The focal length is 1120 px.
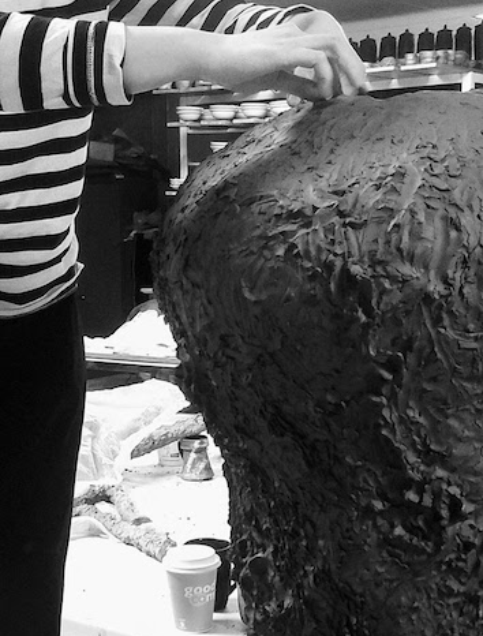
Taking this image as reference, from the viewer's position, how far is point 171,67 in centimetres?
89

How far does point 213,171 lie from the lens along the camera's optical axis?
1.03 meters

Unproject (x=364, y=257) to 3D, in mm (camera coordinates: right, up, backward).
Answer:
(94, 47, -862)

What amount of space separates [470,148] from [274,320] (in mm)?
207

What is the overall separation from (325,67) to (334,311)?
0.23 meters

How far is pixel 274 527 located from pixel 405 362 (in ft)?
0.77

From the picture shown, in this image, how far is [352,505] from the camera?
954 mm

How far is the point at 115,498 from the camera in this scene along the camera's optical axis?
2.21 meters

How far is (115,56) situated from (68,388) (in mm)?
538

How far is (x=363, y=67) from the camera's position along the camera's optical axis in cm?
102

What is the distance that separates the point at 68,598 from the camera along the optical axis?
1725mm

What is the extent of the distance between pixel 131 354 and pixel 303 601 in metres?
2.95

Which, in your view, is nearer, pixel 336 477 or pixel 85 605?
pixel 336 477

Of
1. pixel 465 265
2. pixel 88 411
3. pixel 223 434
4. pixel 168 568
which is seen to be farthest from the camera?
pixel 88 411

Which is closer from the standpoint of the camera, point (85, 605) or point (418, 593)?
point (418, 593)

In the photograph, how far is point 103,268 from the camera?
7.45 m

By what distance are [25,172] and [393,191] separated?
46 centimetres

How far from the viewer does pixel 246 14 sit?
4.05 ft

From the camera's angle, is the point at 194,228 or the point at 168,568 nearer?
the point at 194,228

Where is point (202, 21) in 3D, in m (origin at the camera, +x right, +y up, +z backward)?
(-0.04, 0.34, -1.28)

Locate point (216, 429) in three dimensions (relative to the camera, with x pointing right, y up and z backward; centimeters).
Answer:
(-2, -10, -105)

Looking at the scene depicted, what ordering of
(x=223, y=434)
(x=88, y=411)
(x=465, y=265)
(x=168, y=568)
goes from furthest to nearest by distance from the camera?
(x=88, y=411)
(x=168, y=568)
(x=223, y=434)
(x=465, y=265)

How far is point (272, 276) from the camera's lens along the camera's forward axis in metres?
0.90
